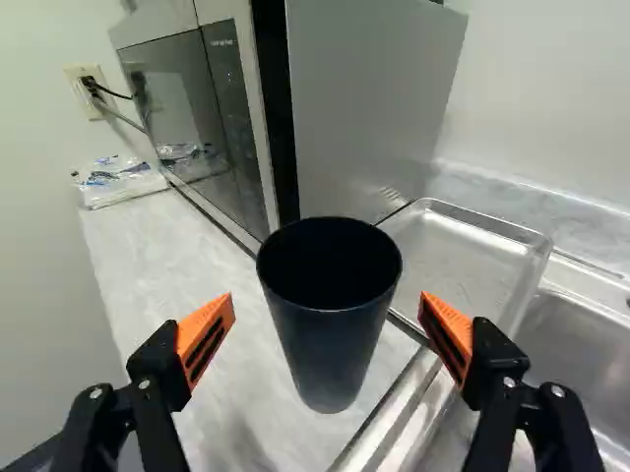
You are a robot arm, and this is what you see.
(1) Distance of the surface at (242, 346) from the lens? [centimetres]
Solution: 27.3 cm
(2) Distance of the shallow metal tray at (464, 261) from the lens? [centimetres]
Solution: 38.5 cm
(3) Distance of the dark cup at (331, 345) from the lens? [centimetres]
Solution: 13.2 cm
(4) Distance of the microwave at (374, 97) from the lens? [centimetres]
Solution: 27.1 cm
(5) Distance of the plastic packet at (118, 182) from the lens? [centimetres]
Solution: 56.7 cm
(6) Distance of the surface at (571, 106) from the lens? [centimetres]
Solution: 34.4 cm
